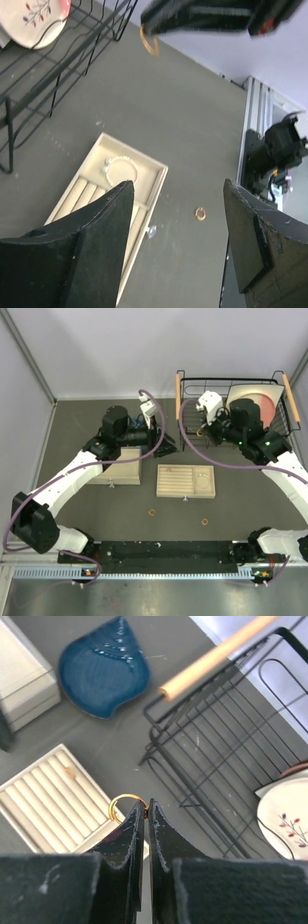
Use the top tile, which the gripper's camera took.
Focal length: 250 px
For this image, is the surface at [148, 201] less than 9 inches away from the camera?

no

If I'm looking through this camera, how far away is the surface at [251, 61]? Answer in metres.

0.701 metres

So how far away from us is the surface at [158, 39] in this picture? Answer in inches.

25.8 inches

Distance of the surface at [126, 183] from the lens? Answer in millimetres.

139 millimetres

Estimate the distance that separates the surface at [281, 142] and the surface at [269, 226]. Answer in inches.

17.2 inches

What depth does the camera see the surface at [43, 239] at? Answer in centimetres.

6.7 centimetres

